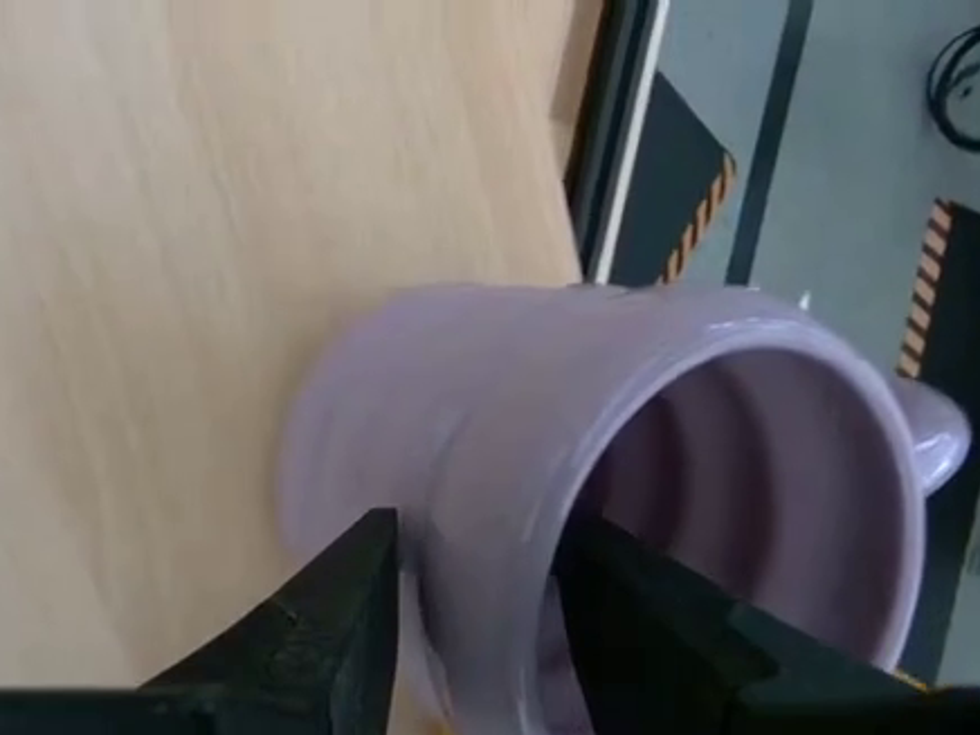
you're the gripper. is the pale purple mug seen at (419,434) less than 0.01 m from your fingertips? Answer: no
